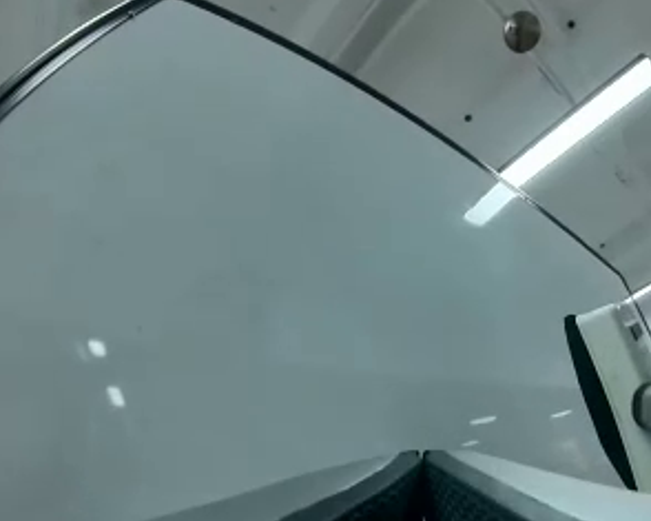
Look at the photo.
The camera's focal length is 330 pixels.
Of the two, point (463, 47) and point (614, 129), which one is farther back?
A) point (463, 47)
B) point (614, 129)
B
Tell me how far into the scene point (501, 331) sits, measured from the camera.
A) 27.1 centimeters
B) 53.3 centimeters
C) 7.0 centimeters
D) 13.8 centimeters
A
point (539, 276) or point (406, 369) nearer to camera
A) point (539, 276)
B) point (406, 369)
B
